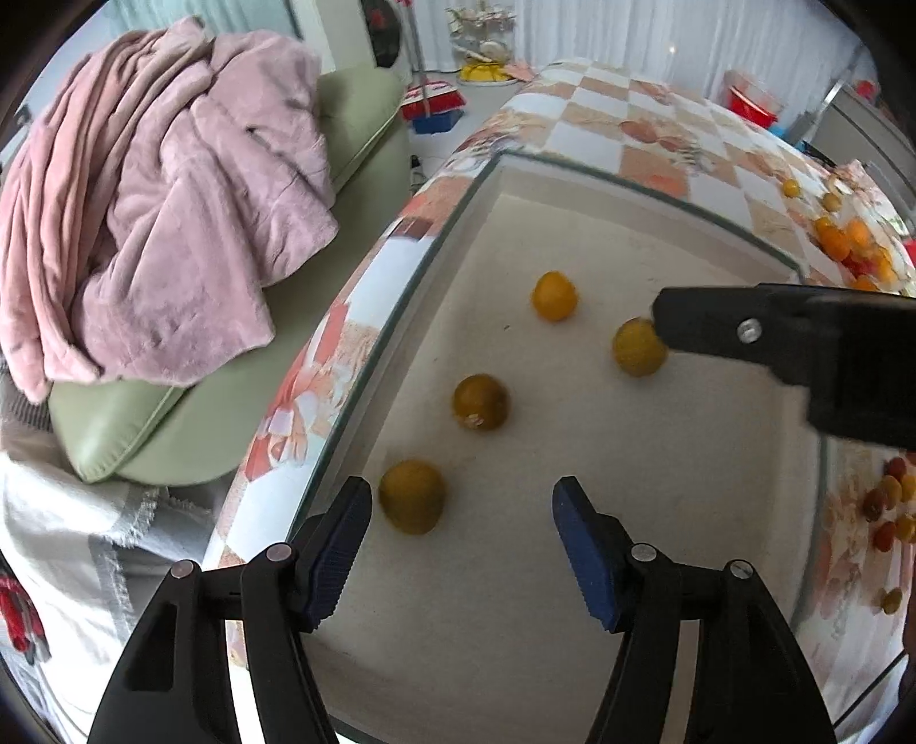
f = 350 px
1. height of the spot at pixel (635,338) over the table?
~28 millimeters
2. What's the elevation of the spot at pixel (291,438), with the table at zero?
~0 millimeters
